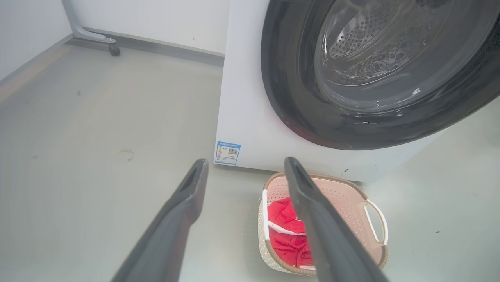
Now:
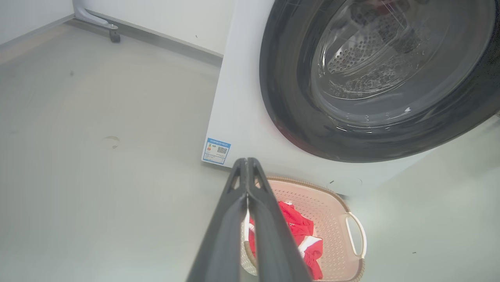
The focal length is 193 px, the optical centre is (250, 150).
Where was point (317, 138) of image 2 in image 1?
[327, 128]
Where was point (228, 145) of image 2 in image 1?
[238, 146]
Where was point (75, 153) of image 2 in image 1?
[92, 169]
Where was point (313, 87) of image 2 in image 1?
[317, 77]
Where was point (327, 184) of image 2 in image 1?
[342, 173]
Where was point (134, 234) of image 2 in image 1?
hidden
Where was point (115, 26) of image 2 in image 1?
[113, 40]
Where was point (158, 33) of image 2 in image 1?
[155, 40]
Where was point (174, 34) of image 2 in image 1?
[171, 39]
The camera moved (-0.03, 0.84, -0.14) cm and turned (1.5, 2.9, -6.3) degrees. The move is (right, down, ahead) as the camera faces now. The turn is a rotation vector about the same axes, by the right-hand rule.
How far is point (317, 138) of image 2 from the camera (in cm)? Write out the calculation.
In image 1: (327, 128)
Lens distortion: small
Corrected for the turn = (327, 128) rotated by (-1.5, -2.9, 6.3) degrees = (317, 141)
Disparity in y = 141 - 138 = 3 px, too small to triangulate
Depth ≈ 45.3 cm
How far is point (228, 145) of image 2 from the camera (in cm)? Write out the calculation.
In image 1: (238, 146)
Lens distortion: small
Corrected for the turn = (238, 146) rotated by (-1.5, -2.9, 6.3) degrees = (228, 149)
Disparity in y = 149 - 145 = 4 px, too small to triangulate
Depth ≈ 56.3 cm
